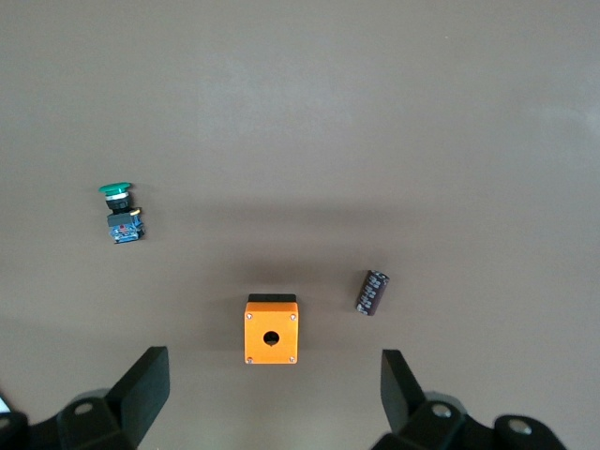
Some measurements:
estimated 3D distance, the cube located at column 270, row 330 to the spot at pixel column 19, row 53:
0.48 metres
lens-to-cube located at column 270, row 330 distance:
0.49 metres
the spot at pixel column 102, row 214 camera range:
0.51 metres
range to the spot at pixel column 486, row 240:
0.55 metres
